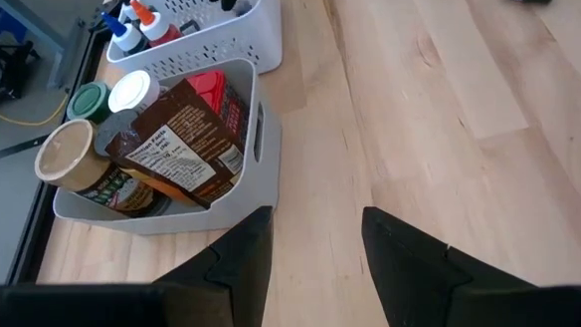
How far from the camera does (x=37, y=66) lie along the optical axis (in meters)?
2.53

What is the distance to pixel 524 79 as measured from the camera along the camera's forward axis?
278 millimetres

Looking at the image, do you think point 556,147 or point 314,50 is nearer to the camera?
point 556,147

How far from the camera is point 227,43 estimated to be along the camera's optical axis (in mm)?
337

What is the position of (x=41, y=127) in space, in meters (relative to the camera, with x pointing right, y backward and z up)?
(-1.655, -2.118, 0.241)

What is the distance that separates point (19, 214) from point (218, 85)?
2.13m

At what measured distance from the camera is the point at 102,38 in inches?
21.76

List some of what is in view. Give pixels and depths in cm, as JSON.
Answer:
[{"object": "grey bin", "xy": [253, 174], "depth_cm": 25.0}, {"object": "brown packet", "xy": [181, 144], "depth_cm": 25.4}]

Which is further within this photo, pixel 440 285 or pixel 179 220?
pixel 179 220

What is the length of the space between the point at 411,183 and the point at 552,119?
12.1 cm

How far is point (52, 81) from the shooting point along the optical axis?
228.2 cm

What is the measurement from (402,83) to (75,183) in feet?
1.01

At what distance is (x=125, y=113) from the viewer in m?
0.25

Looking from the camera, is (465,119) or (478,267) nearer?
(478,267)

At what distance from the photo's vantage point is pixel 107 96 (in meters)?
0.29

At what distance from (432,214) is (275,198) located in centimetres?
13.3

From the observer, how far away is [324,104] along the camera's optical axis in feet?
1.11

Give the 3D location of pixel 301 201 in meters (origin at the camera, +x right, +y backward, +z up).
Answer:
(0.010, -0.296, -0.035)
